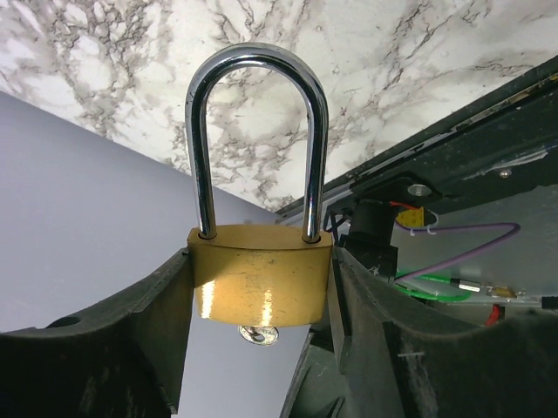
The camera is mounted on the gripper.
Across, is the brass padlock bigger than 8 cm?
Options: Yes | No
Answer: No
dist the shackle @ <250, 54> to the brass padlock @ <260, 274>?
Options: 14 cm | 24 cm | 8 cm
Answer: 8 cm
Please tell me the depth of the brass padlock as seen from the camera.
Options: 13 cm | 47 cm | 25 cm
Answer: 13 cm
